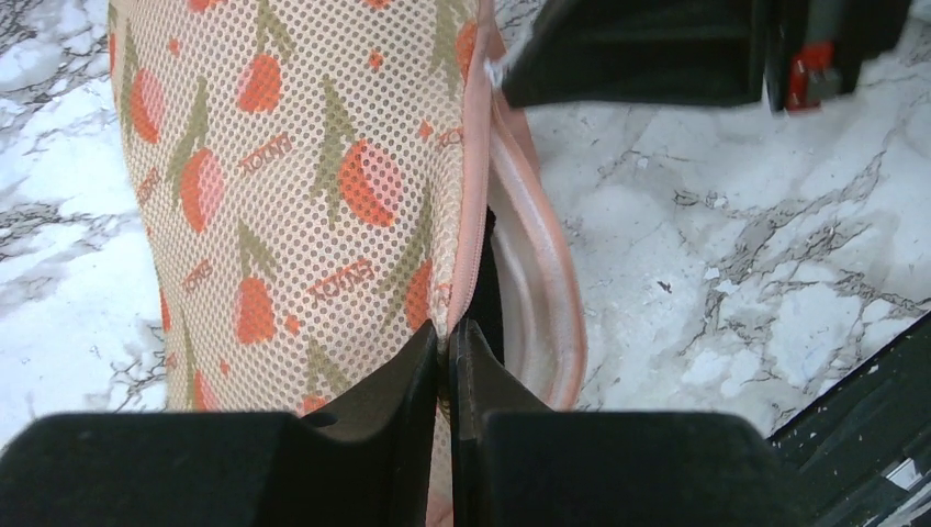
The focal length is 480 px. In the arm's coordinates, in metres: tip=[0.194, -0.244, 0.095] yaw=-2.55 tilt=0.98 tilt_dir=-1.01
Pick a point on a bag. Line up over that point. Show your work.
Bag: pixel (327, 145)
Spot straight below the gripper: (445, 324)
Error right in the image: about -0.040 m
Error up in the image: about 0.061 m
Image right, in the arm's axes = (cos(yaw), sin(yaw)) = (cos(-2.55), sin(-2.55)) = (-0.830, -0.558)
Image up, in the arm's axes = (-sin(yaw), cos(yaw)) = (0.558, -0.830)
Move = error right * image right + error up * image up = -0.040 * (-0.830, -0.558) + 0.061 * (0.558, -0.830) = (0.067, -0.028) m
New position = tip + move = (0.194, -0.244) + (0.067, -0.028) = (0.261, -0.272) m
Distance to move = sqrt(0.067^2 + (-0.028)^2) = 0.073 m
Already lined up (within 0.02 m)? 0.073 >= 0.02, so no
